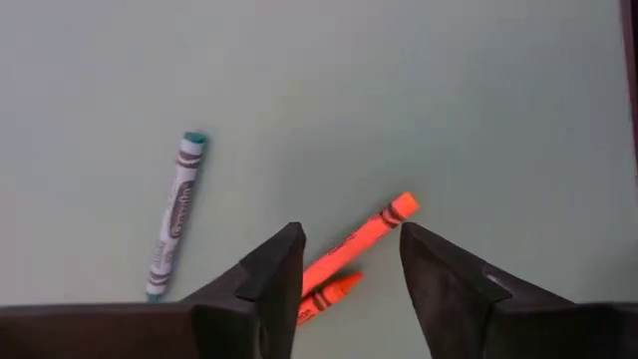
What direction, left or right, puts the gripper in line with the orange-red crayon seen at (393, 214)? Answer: right
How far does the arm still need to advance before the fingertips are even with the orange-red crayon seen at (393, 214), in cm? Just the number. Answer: 2.1
